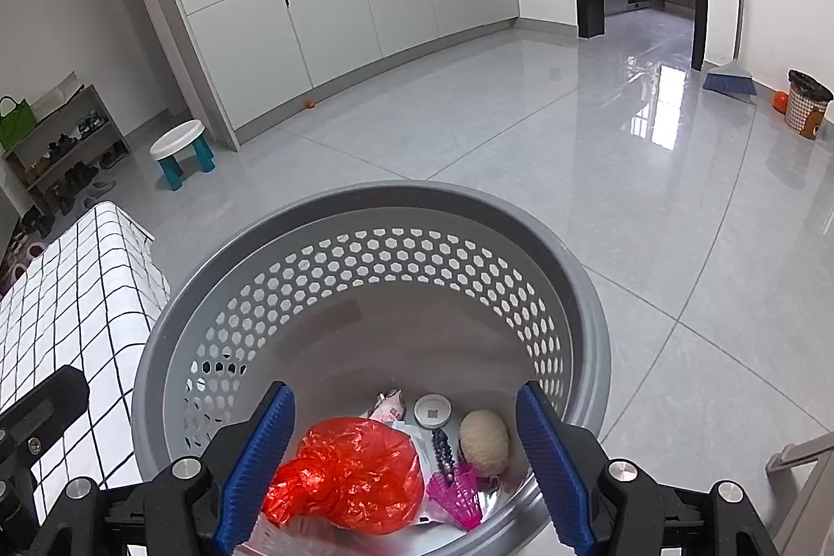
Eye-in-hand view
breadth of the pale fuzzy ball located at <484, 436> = 0.045 m
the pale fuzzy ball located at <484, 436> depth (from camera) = 0.338 m
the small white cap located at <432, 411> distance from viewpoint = 0.428 m
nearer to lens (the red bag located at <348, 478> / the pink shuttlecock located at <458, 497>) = the red bag
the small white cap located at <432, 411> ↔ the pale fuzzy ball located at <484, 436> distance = 0.099 m
